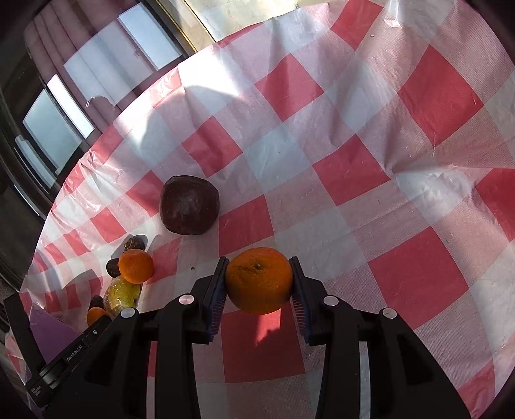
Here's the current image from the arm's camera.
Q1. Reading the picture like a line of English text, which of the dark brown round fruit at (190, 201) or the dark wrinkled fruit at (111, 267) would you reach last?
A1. the dark brown round fruit

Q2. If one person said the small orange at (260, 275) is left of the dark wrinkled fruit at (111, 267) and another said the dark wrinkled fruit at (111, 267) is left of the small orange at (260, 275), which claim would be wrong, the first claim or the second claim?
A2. the first claim

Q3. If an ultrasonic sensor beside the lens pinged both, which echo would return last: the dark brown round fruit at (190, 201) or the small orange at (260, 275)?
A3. the dark brown round fruit

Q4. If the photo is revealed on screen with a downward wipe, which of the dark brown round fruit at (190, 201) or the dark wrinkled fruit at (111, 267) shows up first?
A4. the dark brown round fruit

